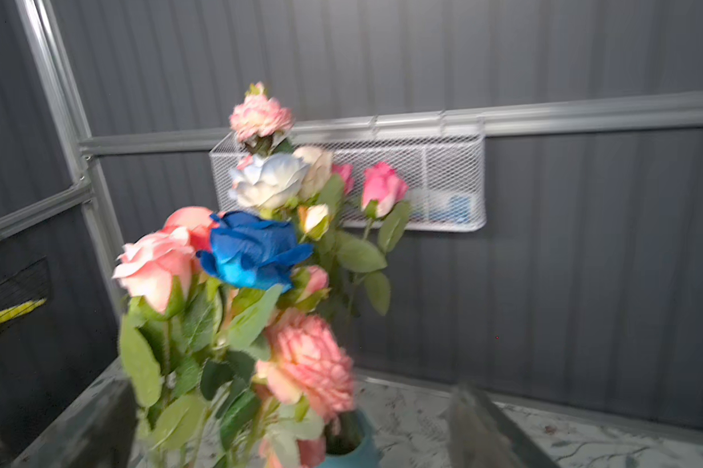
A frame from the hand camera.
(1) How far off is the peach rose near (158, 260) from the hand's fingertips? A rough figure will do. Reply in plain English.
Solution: Estimated at 211 millimeters.
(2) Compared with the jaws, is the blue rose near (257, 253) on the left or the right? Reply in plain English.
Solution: Should be left.
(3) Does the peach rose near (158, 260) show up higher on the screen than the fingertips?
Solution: Yes.
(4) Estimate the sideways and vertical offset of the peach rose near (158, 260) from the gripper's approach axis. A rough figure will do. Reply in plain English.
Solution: The gripper should go 102 millimeters left and 83 millimeters down.
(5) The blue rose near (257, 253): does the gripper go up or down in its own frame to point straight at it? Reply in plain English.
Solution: In the gripper's own frame, the vertical direction toward the blue rose near (257, 253) is down.
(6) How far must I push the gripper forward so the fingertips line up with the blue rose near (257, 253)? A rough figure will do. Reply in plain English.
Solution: 135 millimeters along the approach axis.
